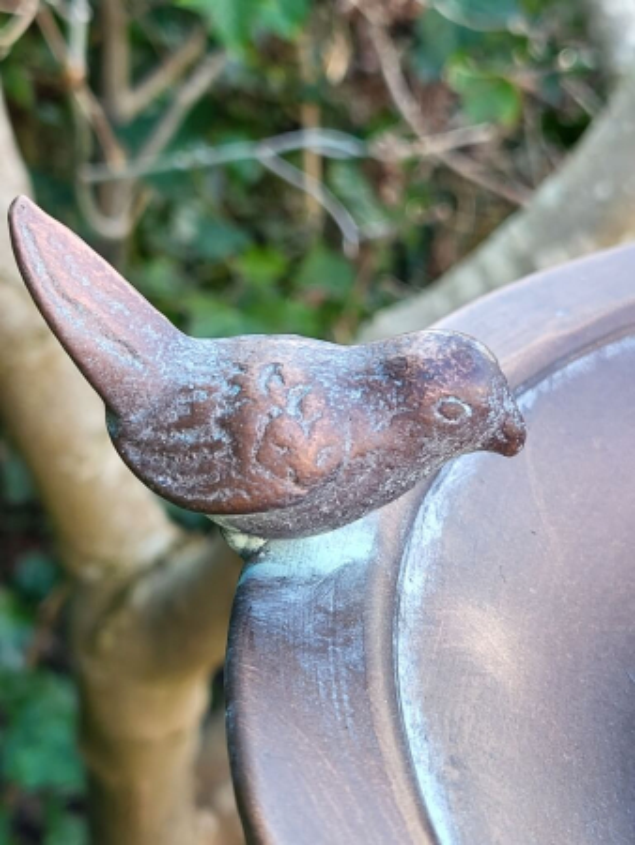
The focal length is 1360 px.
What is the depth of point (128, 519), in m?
0.328
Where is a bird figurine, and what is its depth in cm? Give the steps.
Pixel: (262, 400)
Endpoints: (36, 303), (513, 453)
Size in pixels = sqrt((513 - 36)^2 + (453 - 303)^2) = 500 px
True size ≈ 8.2 cm
Distance from the camera = focal length * true size / size in pixels = 1360 * 8.2 / 500 = 22.3 cm
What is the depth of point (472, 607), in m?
0.231
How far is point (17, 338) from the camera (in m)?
0.310
